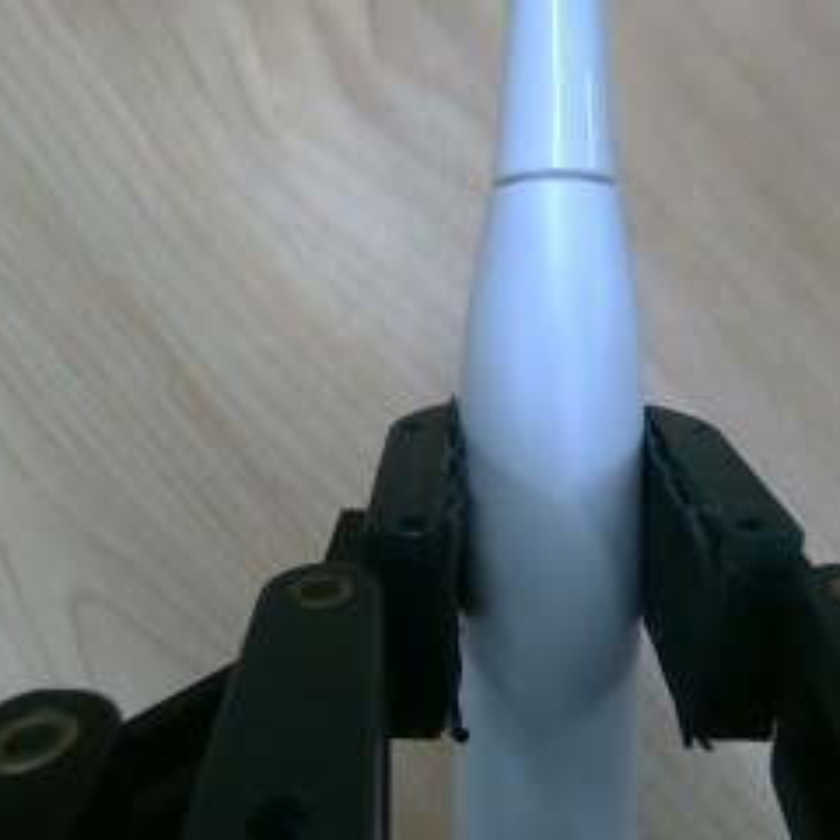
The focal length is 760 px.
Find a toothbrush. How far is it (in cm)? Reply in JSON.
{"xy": [551, 358], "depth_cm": 9.1}
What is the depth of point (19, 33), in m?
0.163
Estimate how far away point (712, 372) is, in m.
0.157
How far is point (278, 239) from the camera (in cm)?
15.9
